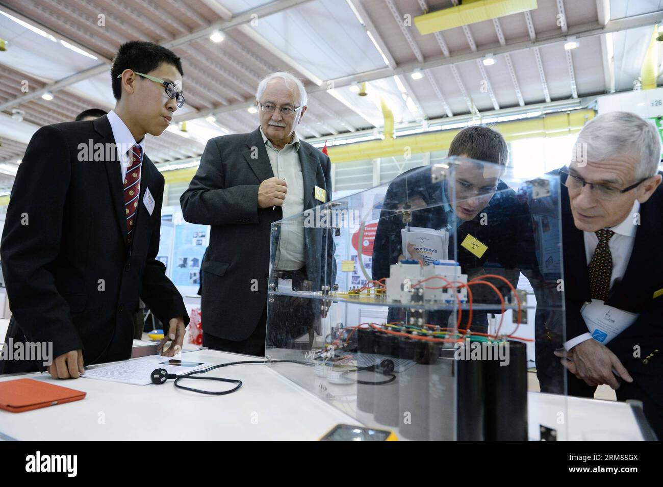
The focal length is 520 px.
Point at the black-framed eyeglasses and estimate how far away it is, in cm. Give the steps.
Pixel: (594, 187)
Edge pixels: (559, 179), (638, 185)
Apparent span = √((638 - 559)² + (185 - 179)²) = 79 px
Physical span ≈ 13.1 cm
Distance = focal length × physical span / apparent span = 520 × 13.1 / 79 = 86.2 cm
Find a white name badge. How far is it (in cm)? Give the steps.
Pixel: (606, 320)
Edge pixels: (580, 313), (632, 324)
Apparent span = √((632 - 580)² + (324 - 313)²) = 53 px
Physical span ≈ 9.4 cm
Distance = focal length × physical span / apparent span = 520 × 9.4 / 53 = 92.2 cm
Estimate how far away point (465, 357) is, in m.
0.564
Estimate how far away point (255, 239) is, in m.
1.120
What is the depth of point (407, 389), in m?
0.621
